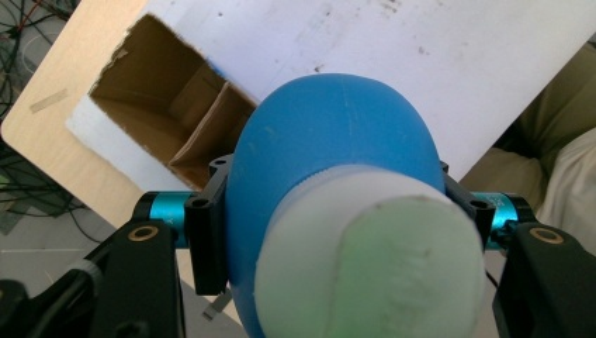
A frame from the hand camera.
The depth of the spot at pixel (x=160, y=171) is 46.3 centimetres.
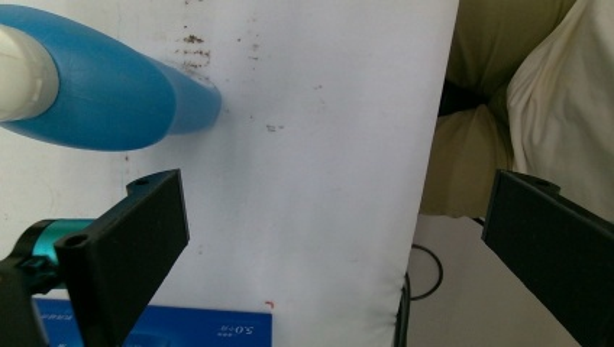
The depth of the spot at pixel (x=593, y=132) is 34.7 centimetres.
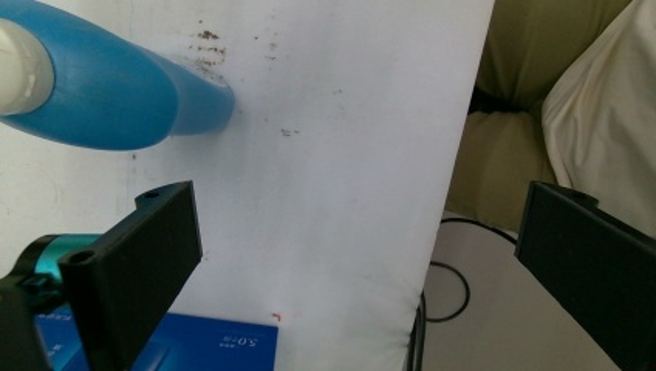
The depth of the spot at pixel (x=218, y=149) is 30.4 centimetres.
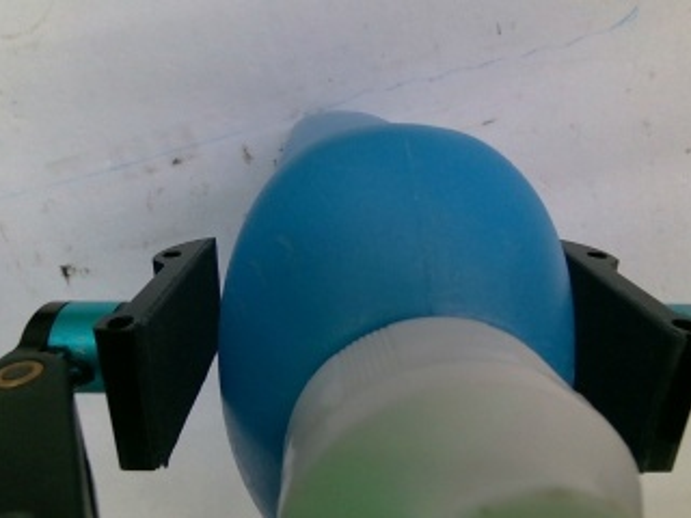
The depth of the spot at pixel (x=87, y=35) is 19.3 centimetres.
